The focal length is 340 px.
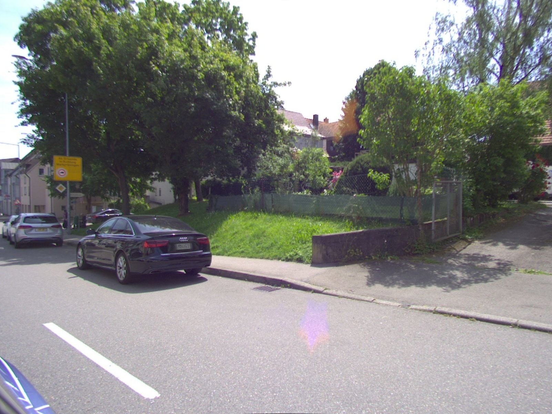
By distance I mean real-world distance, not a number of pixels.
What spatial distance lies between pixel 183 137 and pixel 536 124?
14.1 m

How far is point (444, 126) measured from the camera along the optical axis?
8842mm

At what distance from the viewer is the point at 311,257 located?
8.58 metres

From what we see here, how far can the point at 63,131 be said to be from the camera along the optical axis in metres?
27.9

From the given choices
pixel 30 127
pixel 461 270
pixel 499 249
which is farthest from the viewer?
pixel 30 127

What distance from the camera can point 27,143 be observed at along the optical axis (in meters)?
25.6

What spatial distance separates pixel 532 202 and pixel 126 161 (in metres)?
25.6

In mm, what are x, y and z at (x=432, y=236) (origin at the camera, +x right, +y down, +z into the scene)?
(4014, 727, 8690)

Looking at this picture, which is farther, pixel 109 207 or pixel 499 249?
pixel 109 207

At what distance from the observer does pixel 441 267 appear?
276 inches

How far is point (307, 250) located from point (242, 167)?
9612 millimetres

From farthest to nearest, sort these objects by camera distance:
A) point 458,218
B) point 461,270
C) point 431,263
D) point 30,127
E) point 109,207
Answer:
point 109,207, point 30,127, point 458,218, point 431,263, point 461,270

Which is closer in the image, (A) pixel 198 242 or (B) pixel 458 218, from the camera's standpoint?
(A) pixel 198 242

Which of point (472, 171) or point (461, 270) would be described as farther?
point (472, 171)

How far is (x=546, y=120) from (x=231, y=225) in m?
11.0

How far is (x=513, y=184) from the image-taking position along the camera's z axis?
43.6 ft

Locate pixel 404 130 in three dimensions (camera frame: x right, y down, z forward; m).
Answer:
(3.26, -1.86, 8.57)

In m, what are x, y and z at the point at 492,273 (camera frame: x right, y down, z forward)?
(4.10, 1.22, 6.40)

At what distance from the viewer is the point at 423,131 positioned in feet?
27.3

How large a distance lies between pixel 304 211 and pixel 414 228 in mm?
4275

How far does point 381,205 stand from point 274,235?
3.40 metres

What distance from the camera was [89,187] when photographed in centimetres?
4460

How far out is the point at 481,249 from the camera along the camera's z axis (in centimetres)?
824
